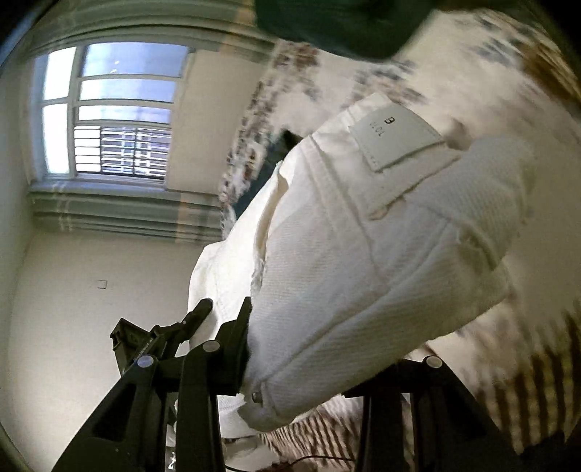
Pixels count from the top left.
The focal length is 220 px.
Query: Straight-line distance, the spot at (360, 315) to the metal rivet @ (256, 396) in inches?
Result: Straight line: 1.9 inches.
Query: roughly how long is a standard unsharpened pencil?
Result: it's about 19 cm long, or roughly 7.5 inches.
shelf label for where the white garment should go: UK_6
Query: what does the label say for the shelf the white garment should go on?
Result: the shelf label says UK_6.
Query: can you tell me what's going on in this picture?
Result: a black gripper is holding a bunched-up piece of white fabric with a patch on it, with a flower-patterned cloth and a window with curtains behind it.
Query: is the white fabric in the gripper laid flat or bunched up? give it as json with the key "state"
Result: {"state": "bunched up"}
